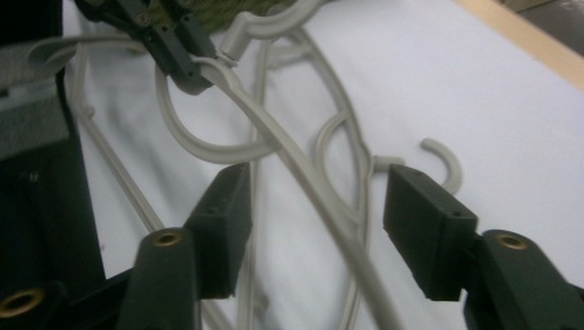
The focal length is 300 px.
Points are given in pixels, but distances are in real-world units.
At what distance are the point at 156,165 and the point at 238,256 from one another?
218mm

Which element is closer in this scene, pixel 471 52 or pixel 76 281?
pixel 76 281

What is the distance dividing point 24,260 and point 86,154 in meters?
0.11

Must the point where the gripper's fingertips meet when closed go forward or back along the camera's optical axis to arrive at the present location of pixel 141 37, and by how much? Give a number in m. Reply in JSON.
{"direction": "forward", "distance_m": 0.054}

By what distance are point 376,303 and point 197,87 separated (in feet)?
0.61

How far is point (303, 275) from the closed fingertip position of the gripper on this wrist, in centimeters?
13.3

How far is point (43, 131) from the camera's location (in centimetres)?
108.8

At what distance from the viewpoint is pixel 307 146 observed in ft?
0.93

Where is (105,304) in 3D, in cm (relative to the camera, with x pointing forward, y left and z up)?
(6.1, 3.8, -2.9)

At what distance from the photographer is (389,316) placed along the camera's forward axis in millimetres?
201

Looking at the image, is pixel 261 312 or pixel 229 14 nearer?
pixel 261 312

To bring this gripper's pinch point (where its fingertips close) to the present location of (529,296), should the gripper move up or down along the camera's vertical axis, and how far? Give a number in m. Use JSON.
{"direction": "down", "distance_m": 0.017}

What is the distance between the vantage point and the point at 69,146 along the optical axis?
0.41 m

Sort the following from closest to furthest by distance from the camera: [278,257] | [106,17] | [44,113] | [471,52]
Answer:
[106,17] < [278,257] < [471,52] < [44,113]

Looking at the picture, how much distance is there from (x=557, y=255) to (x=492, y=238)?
24.2 centimetres

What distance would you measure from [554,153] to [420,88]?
0.461ft

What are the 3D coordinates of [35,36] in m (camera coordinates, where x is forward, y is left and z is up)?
(1.274, 1.097, 0.551)

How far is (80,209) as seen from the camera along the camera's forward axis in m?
0.31

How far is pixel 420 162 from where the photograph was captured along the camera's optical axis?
0.28 m

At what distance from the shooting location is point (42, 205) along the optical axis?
1.035ft

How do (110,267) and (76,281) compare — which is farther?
(76,281)

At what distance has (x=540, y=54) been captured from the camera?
398 millimetres

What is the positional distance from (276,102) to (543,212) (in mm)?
261

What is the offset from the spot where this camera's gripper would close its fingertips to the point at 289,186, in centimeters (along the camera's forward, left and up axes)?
(14.9, 1.0, -1.2)

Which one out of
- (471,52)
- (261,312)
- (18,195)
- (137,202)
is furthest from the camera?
(471,52)

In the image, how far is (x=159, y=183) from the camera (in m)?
0.26

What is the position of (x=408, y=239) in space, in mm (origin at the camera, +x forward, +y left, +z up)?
(87, -34, -22)
